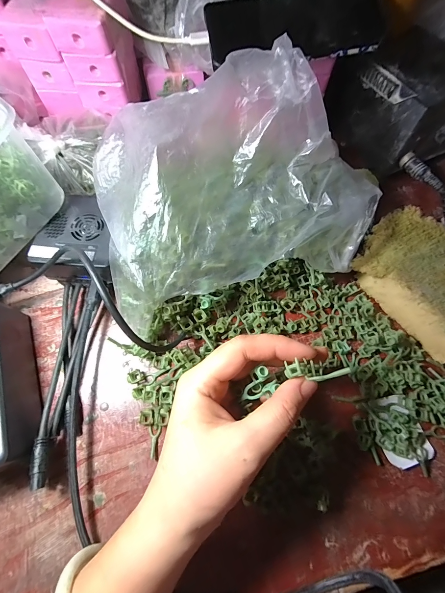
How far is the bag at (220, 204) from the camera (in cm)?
24.0
